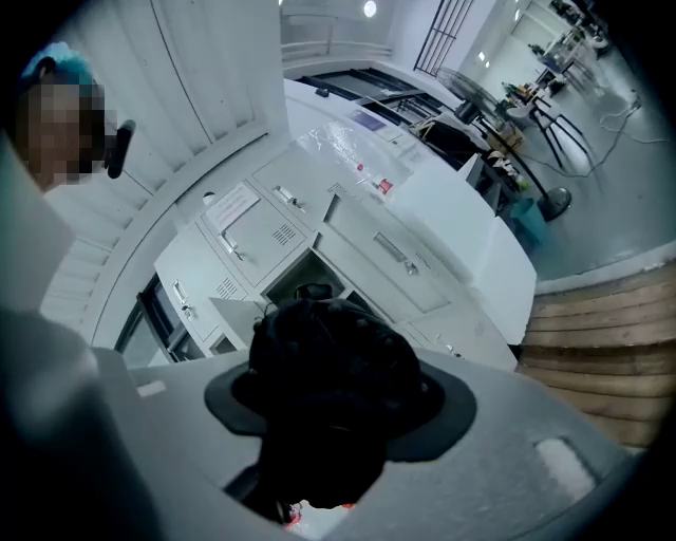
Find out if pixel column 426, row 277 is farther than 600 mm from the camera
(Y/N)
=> N
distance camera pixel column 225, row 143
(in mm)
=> about 1028 mm
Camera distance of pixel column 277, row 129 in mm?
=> about 1199 mm
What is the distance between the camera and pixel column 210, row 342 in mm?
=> about 435 mm
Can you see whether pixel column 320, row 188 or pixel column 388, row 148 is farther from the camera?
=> pixel column 388, row 148
